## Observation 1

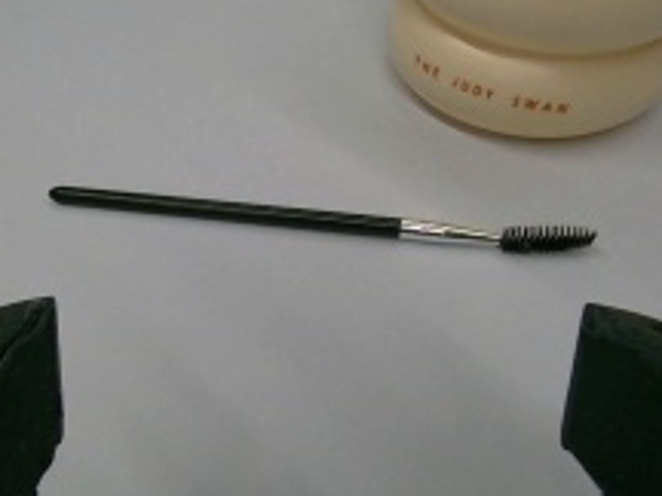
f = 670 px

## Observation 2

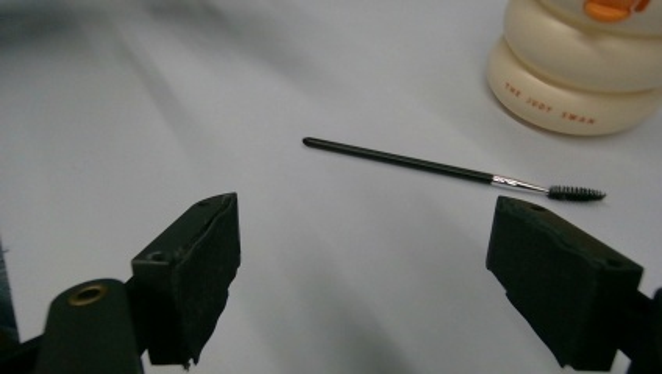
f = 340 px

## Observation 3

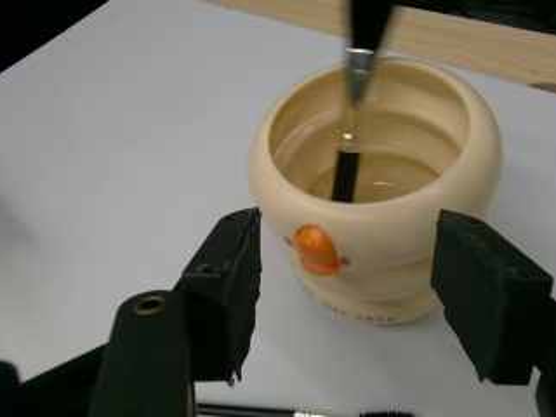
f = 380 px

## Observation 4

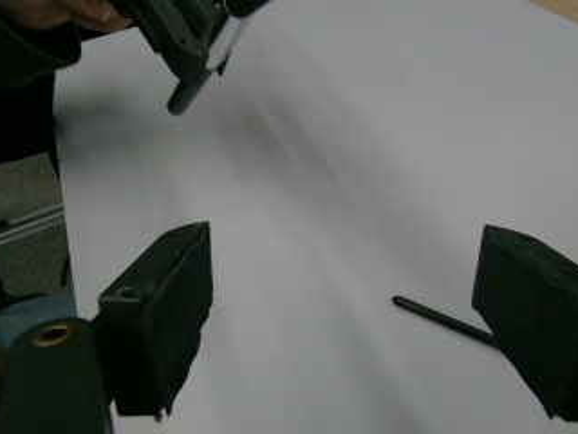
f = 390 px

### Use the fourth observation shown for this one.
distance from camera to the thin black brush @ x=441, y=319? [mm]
208

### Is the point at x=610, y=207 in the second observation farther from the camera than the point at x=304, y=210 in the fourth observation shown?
nope

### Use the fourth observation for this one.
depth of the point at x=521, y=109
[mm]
309

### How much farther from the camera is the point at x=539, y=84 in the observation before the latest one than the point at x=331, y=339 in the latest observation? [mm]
68

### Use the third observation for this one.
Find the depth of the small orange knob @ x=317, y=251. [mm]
131

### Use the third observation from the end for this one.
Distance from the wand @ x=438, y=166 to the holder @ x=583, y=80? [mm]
85

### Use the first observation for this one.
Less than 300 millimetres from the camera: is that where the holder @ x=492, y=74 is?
yep

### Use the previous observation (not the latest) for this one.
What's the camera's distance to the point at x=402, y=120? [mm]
183

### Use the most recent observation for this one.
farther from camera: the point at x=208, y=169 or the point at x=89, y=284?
point at x=208, y=169

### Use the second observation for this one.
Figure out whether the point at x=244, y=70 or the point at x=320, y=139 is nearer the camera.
point at x=320, y=139

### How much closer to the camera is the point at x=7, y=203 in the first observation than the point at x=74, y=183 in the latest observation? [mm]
110

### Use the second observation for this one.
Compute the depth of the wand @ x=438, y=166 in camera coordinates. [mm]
197

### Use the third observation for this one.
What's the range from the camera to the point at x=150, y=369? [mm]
55

